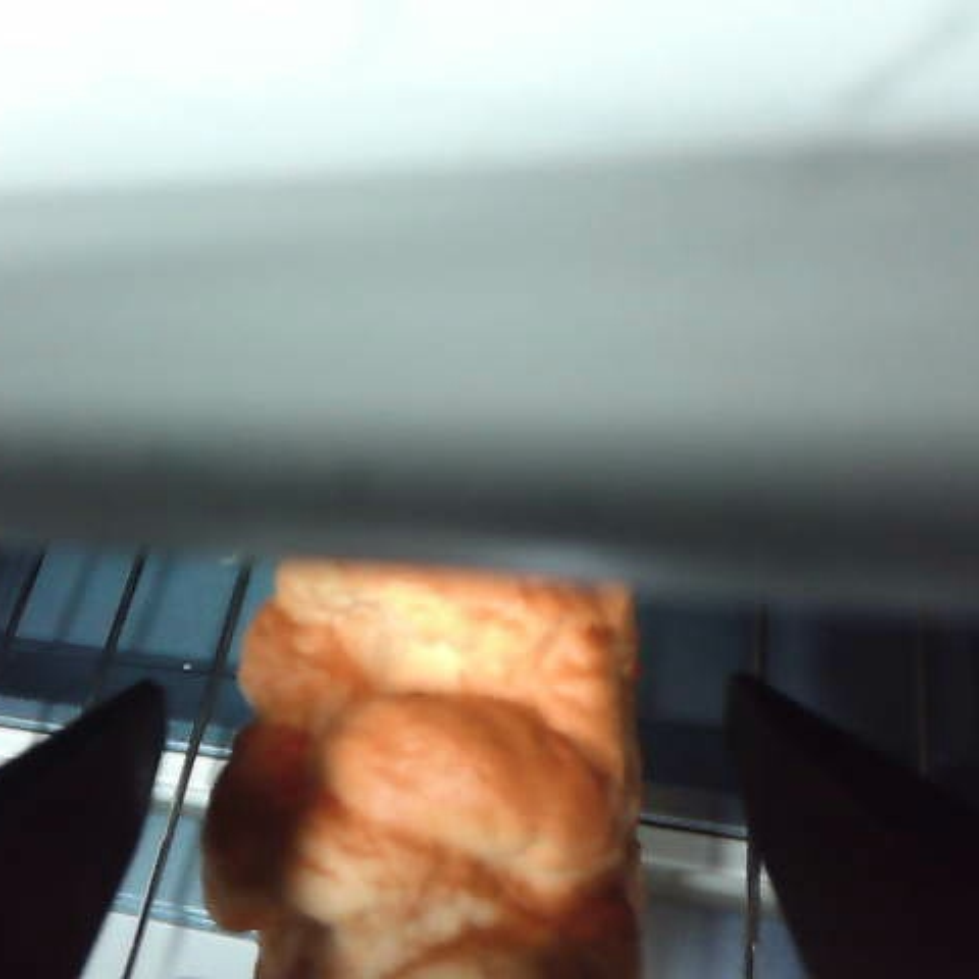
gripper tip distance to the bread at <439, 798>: 2.7 centimeters
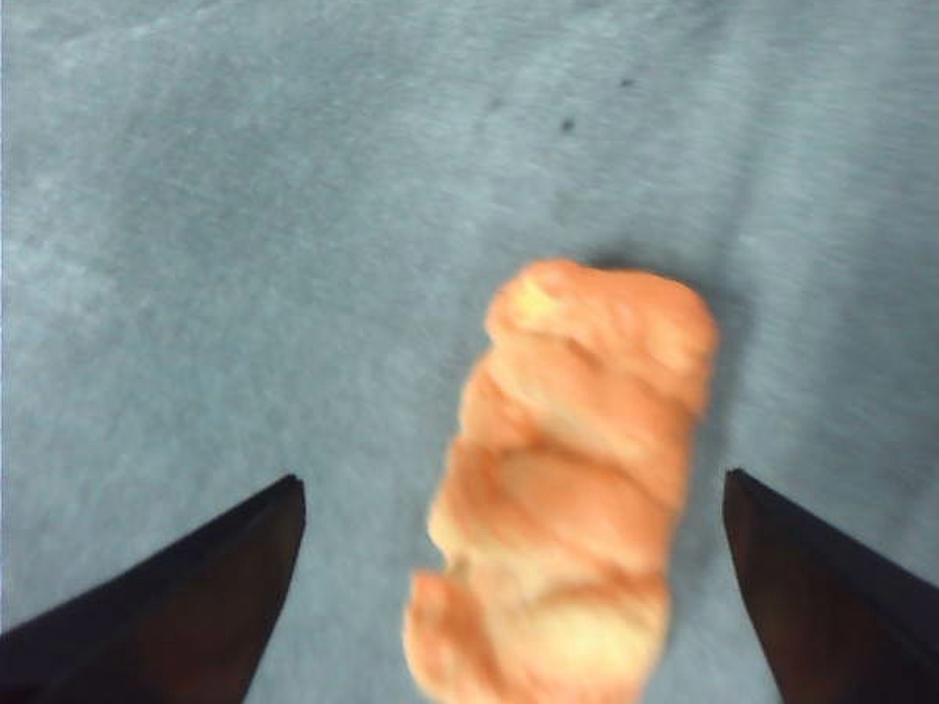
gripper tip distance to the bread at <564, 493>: 3.1 centimeters
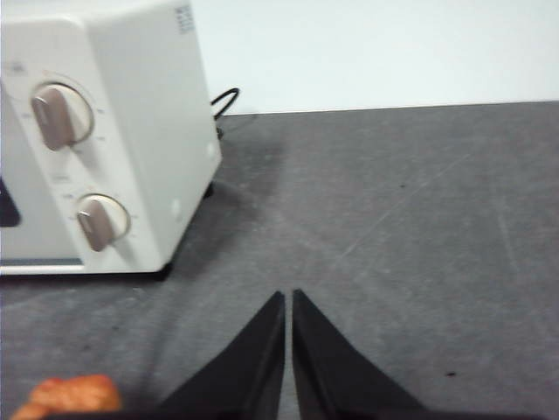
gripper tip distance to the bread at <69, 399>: 15.9 centimeters
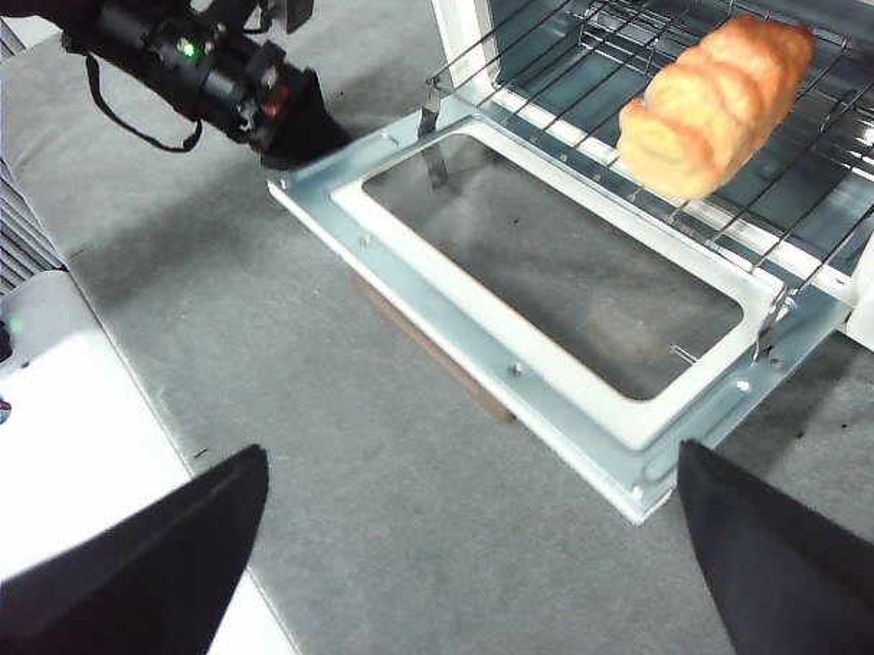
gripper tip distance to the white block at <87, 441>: 37.2 centimeters
